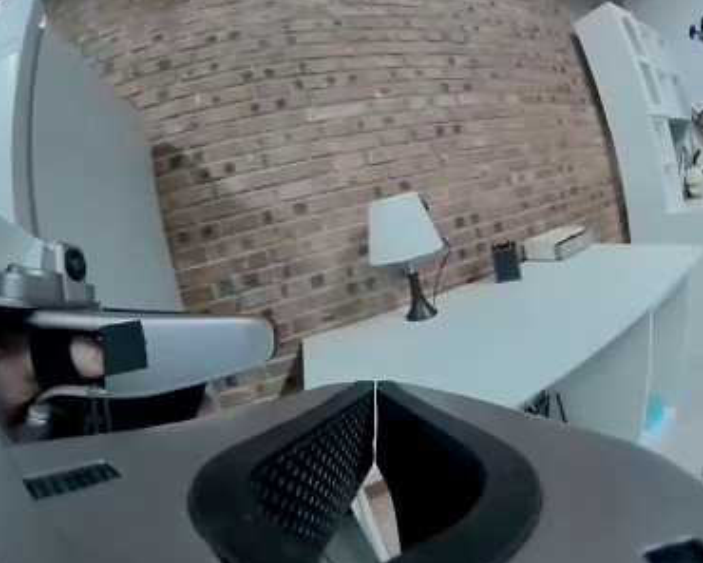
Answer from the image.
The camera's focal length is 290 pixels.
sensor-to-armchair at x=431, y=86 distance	armchair not visible
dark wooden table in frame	no
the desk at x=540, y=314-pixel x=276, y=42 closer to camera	the desk at x=540, y=314
